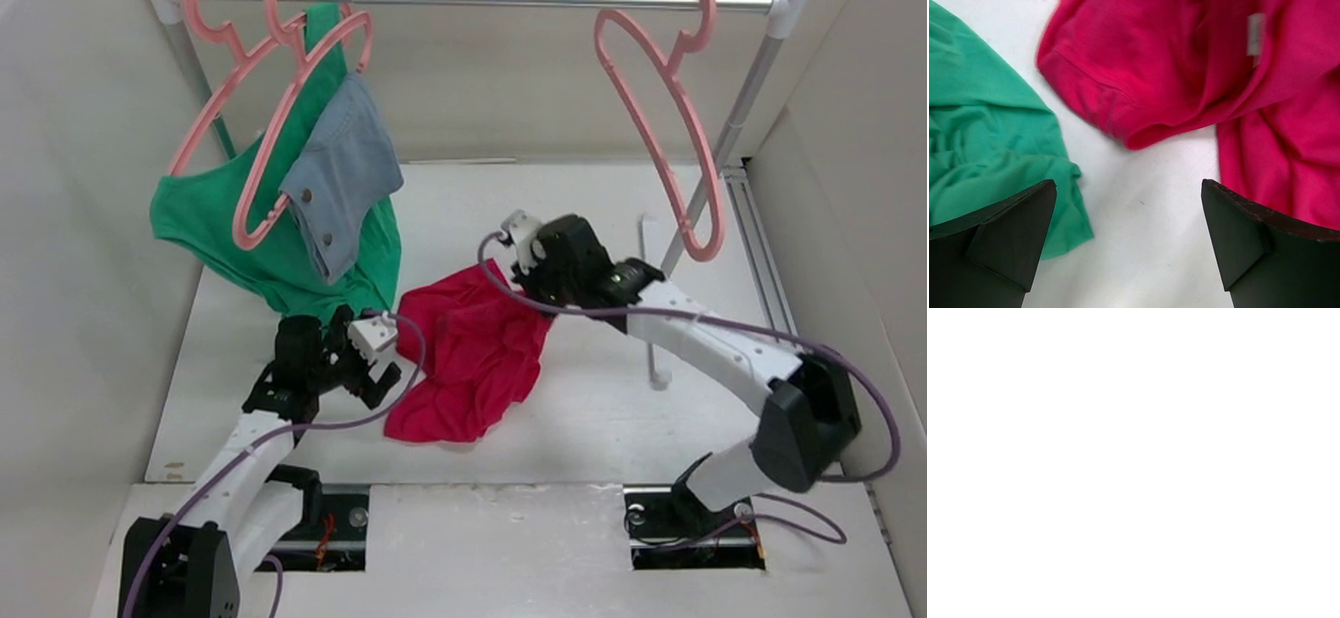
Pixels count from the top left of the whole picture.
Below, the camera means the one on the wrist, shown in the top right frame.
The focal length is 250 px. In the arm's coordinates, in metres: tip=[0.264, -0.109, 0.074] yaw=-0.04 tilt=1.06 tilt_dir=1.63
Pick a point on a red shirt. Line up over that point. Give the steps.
Red shirt: pixel (1186, 71)
Where the gripper would land: (1143, 188)
Gap right in the image ≈ 0.039 m
Gap up in the image ≈ 0.094 m
Image right, in the arm's axes = (cos(yaw), sin(yaw)) = (cos(-0.04), sin(-0.04)) = (0.999, -0.040)
Image up, in the arm's axes = (-sin(yaw), cos(yaw)) = (0.040, 0.999)
Move = gap right * image right + gap up * image up = 0.039 * (0.999, -0.040) + 0.094 * (0.040, 0.999) = (0.043, 0.092) m
Goal = tip + move = (0.264, -0.109) + (0.043, 0.092) = (0.307, -0.017) m
Length of the move = sqrt(0.043^2 + 0.092^2) = 0.102 m
Lined up already (within 0.02 m)? 0.102 >= 0.02, so no
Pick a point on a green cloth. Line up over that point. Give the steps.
Green cloth: pixel (987, 142)
Where the gripper would land: (1143, 188)
Gap right in the image ≈ -0.146 m
Gap up in the image ≈ 0.044 m
Image right, in the arm's axes = (cos(yaw), sin(yaw)) = (cos(-0.04), sin(-0.04)) = (0.999, -0.040)
Image up, in the arm's axes = (-sin(yaw), cos(yaw)) = (0.040, 0.999)
Move = gap right * image right + gap up * image up = -0.146 * (0.999, -0.040) + 0.044 * (0.040, 0.999) = (-0.144, 0.050) m
Goal = tip + move = (0.264, -0.109) + (-0.144, 0.050) = (0.120, -0.059) m
Length of the move = sqrt((-0.144)^2 + 0.050^2) = 0.152 m
Lined up already (within 0.02 m)? 0.152 >= 0.02, so no
